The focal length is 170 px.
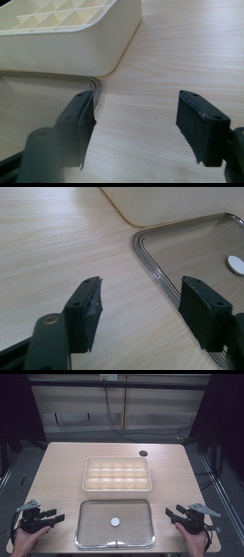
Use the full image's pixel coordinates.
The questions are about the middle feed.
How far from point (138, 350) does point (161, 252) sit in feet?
0.425

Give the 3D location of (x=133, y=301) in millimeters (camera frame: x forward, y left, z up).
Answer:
(164, -12, -23)

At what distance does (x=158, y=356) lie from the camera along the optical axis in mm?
142

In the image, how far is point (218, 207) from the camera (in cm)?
30.8

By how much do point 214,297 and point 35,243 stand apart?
0.163 meters

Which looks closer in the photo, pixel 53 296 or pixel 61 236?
pixel 53 296

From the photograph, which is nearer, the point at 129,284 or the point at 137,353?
the point at 137,353

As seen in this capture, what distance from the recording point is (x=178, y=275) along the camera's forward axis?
20.5 centimetres

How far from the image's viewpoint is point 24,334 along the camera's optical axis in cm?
12.1

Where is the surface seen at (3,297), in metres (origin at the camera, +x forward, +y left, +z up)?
(0.130, 0.092, -0.015)

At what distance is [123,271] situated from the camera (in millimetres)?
181

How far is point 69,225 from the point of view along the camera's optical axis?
192 mm

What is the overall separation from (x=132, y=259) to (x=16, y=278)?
11.7cm

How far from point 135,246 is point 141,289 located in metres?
0.060

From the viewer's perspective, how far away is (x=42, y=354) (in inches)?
2.03

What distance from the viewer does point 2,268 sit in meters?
0.141

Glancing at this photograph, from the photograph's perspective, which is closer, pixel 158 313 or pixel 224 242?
pixel 158 313
